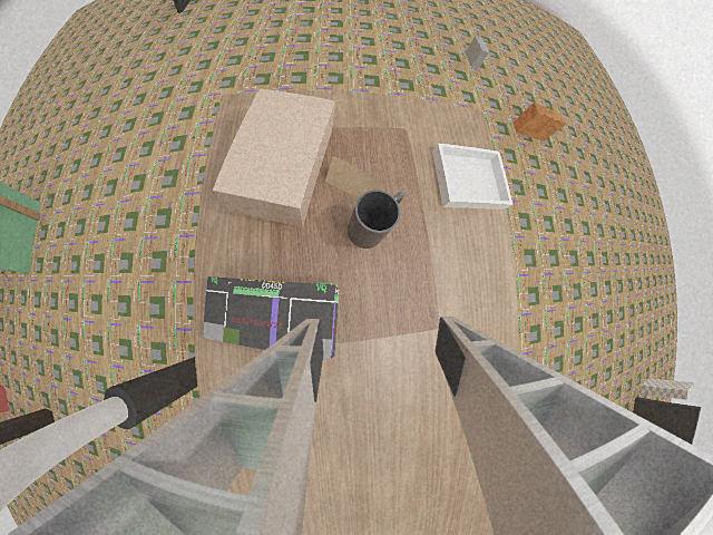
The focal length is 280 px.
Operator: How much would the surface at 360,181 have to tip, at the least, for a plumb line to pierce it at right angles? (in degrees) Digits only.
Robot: 65
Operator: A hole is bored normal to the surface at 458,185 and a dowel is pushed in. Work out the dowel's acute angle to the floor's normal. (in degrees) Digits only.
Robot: 0
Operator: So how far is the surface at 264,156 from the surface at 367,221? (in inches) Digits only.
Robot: 8
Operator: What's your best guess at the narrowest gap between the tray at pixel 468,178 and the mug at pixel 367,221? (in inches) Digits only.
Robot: 4
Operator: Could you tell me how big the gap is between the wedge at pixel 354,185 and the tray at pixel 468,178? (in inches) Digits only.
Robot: 5
